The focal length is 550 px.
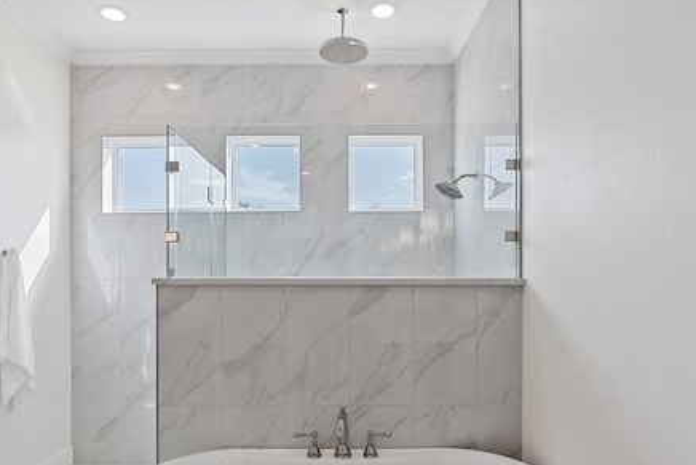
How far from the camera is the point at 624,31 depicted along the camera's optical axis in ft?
5.37

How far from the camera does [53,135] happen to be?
3723mm

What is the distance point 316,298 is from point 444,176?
0.95 meters

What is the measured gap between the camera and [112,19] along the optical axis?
11.3 feet

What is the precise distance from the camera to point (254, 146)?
293cm

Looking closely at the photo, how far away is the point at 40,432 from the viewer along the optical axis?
11.1 feet

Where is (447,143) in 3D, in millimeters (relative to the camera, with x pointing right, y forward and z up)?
(538, 3007, 480)

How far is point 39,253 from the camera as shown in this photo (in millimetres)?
3478

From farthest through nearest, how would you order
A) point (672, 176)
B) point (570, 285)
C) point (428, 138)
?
point (428, 138), point (570, 285), point (672, 176)

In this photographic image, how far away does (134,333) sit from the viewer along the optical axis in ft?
12.6

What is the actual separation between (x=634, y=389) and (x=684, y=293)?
14.2 inches

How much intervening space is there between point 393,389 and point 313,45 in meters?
2.44

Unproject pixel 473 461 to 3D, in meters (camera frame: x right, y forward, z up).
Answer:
(0.55, 2.39, -1.01)

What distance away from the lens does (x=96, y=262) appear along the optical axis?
3869 millimetres

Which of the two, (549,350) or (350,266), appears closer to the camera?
(549,350)

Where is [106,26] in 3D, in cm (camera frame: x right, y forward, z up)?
(-153, 354, 130)

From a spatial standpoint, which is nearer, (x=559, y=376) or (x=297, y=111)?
(x=559, y=376)

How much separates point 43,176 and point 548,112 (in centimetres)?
309

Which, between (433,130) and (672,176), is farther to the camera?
(433,130)

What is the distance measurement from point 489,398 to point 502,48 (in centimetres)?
173

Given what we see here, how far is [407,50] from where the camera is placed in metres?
3.89

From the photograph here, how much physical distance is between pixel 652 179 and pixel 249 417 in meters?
1.92

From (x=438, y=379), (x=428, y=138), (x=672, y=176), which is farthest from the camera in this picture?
(x=428, y=138)
